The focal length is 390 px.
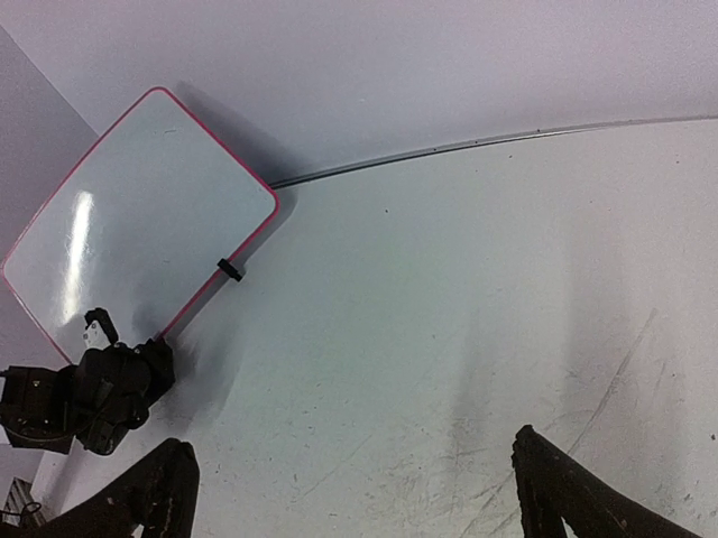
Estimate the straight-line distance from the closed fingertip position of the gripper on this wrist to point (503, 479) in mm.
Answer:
209

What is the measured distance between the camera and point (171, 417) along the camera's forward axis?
0.446 meters

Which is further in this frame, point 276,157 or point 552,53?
point 276,157

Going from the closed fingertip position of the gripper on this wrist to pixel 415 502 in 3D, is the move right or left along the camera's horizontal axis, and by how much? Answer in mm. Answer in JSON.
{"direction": "right", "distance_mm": 48}

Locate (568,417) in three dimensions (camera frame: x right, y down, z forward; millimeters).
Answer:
(162, 109, 242)

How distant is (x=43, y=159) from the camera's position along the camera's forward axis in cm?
63.3

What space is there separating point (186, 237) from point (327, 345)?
11.52 inches

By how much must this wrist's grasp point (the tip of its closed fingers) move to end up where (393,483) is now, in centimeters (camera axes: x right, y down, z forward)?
(3.2, 12.0, 18.3)

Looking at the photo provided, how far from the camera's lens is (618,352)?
0.248 metres

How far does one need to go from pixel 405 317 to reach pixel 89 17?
71.6 centimetres

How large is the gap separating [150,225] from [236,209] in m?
0.135

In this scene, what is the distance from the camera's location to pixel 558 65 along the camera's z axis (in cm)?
37.6

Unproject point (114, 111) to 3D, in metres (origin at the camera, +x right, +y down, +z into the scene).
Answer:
(-0.495, -0.334, 0.665)

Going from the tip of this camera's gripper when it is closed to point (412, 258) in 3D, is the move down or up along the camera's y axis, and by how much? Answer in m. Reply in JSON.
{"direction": "up", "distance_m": 0.064}

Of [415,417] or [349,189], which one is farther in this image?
[349,189]

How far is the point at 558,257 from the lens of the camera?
0.325 metres

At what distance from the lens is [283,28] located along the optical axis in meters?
0.448

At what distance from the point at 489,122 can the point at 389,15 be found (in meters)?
0.197

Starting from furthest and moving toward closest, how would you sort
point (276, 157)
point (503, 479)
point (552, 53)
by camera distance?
point (276, 157) → point (552, 53) → point (503, 479)

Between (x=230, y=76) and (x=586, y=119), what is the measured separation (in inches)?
20.60

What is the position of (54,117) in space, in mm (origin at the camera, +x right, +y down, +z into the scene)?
(-665, -345, 647)

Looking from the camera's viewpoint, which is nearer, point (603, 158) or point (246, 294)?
point (603, 158)

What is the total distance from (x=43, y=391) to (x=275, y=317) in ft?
0.923

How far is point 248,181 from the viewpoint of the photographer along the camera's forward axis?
0.583m

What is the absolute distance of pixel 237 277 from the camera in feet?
1.791

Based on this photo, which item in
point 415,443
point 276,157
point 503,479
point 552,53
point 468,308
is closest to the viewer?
point 503,479

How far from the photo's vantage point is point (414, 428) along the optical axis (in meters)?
0.300
